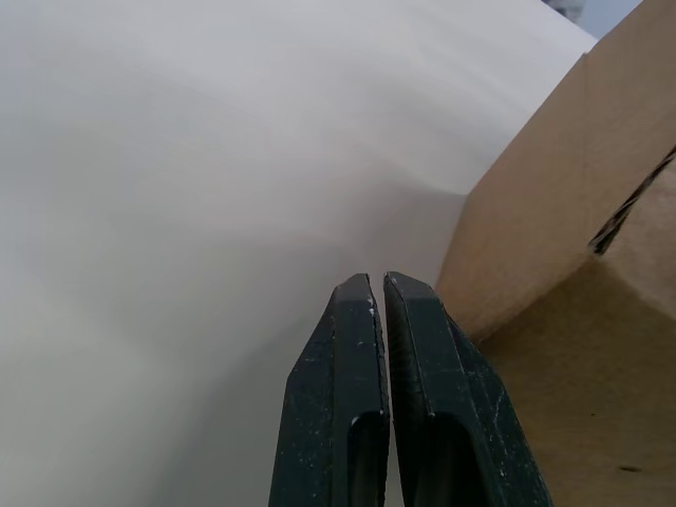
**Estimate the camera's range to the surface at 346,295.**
3.1 in

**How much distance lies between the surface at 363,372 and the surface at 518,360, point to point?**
1.1 in

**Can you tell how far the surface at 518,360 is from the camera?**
2.8 in

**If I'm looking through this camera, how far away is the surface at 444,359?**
2.5 in

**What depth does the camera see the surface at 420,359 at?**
2.5 in

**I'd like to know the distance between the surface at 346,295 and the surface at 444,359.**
0.9 in

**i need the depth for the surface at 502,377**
2.9 in

